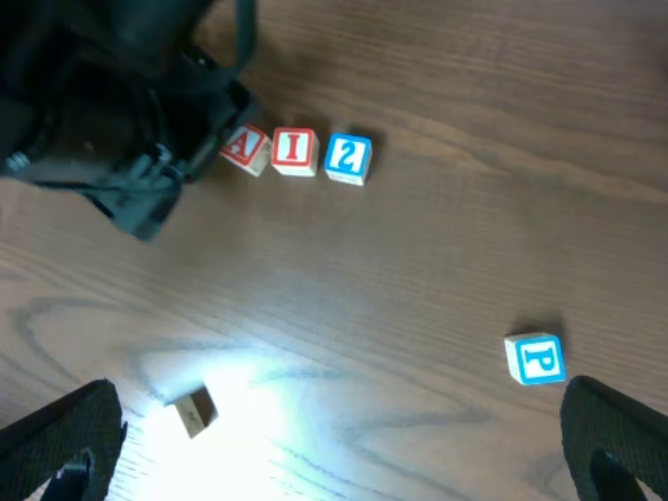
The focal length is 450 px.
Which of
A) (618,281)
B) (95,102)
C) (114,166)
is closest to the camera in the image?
(95,102)

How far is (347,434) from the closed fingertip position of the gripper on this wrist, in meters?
0.275

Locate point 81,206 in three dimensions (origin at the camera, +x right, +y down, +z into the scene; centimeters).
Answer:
(-22.3, -3.9, 39.6)

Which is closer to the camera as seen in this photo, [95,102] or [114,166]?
[95,102]

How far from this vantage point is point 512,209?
0.346 meters

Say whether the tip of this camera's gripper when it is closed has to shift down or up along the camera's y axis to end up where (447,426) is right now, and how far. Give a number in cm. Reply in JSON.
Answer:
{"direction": "down", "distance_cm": 9.8}

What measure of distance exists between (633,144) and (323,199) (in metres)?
0.240

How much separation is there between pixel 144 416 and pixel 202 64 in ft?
0.920

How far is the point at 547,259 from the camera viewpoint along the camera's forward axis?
34.0 centimetres

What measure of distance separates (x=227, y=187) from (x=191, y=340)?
130 millimetres

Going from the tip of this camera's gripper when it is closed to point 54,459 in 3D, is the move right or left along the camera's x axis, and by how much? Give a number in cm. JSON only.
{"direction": "left", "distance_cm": 4.7}

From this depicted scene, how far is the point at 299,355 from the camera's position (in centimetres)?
35.8

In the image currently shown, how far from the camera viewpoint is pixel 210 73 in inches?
10.09

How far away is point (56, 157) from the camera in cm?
17.2

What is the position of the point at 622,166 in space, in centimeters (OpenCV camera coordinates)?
(21.8, -6.4, 33.8)

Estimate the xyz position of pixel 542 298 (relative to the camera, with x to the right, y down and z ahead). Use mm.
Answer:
(156, 36, 337)

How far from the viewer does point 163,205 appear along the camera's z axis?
10.87 inches

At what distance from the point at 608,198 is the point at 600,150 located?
0.121 ft

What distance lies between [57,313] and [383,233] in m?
0.290

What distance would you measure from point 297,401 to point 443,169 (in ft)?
0.709

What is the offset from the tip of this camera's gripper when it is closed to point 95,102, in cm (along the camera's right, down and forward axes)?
(-9.5, -9.4, 8.5)

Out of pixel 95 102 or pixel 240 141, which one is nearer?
pixel 95 102

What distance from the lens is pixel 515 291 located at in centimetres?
34.1

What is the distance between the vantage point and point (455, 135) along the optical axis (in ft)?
1.171

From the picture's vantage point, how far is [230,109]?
0.258 m

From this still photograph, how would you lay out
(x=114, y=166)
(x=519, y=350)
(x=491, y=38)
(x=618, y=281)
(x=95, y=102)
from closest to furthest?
(x=95, y=102) < (x=114, y=166) < (x=519, y=350) < (x=618, y=281) < (x=491, y=38)
